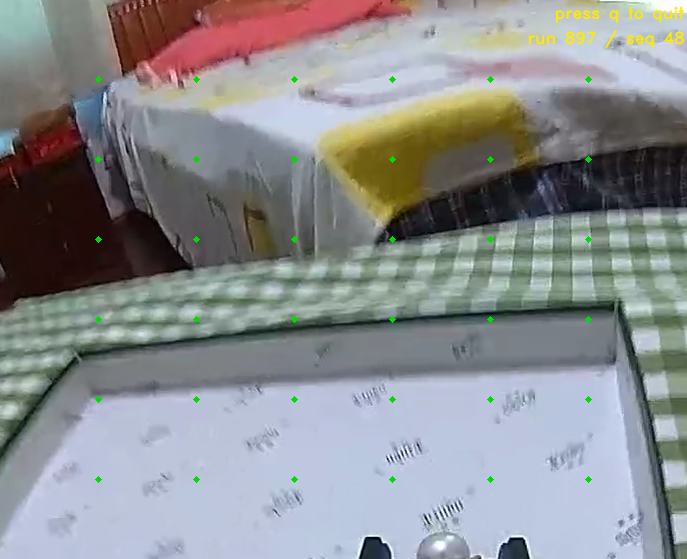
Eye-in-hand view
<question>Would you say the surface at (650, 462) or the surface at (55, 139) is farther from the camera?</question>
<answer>The surface at (55, 139).</answer>
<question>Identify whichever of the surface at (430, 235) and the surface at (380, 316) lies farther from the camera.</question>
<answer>The surface at (430, 235).</answer>
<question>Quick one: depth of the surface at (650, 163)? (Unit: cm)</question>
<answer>~67.8cm.</answer>
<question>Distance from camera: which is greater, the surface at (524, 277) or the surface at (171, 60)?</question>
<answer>The surface at (171, 60).</answer>
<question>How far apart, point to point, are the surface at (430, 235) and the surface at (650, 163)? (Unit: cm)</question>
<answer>~31.7cm.</answer>
